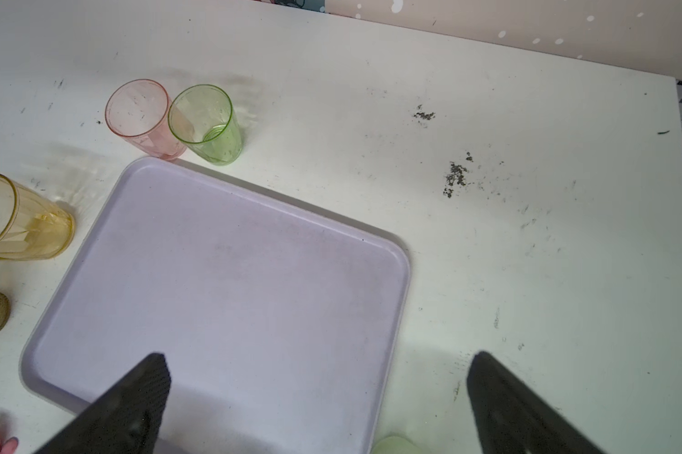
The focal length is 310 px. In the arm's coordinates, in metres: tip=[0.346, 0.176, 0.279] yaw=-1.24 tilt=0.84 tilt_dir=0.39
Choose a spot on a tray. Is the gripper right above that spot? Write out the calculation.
Tray: at (213, 275)
Spot straight below the gripper: (331, 332)
Error right in the image: about -0.138 m
Error up in the image: about 0.059 m
Image right, in the arm's axes = (cos(yaw), sin(yaw)) = (cos(-1.24), sin(-1.24)) = (0.325, -0.946)
Image up, in the arm's axes = (-sin(yaw), cos(yaw)) = (0.946, 0.325)
Move = error right * image right + error up * image up = -0.138 * (0.325, -0.946) + 0.059 * (0.946, 0.325) = (0.011, 0.150) m
New position = tip + move = (0.346, 0.176) + (0.011, 0.150) = (0.357, 0.326) m
Distance to move = sqrt(0.011^2 + 0.150^2) = 0.150 m
Lined up (within 0.02 m)? 0.150 >= 0.02, so no
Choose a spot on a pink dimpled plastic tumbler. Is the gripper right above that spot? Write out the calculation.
Pink dimpled plastic tumbler: at (137, 107)
Spot straight below the gripper: (331, 332)
Error right in the image: about -0.238 m
Error up in the image: about 0.249 m
Image right, in the arm's axes = (cos(yaw), sin(yaw)) = (cos(-1.24), sin(-1.24)) = (0.325, -0.946)
Image up, in the arm's axes = (-sin(yaw), cos(yaw)) = (0.946, 0.325)
Move = error right * image right + error up * image up = -0.238 * (0.325, -0.946) + 0.249 * (0.946, 0.325) = (0.158, 0.306) m
New position = tip + move = (0.346, 0.176) + (0.158, 0.306) = (0.504, 0.482) m
Distance to move = sqrt(0.158^2 + 0.306^2) = 0.344 m
Lined up (within 0.02 m)? 0.344 >= 0.02, so no
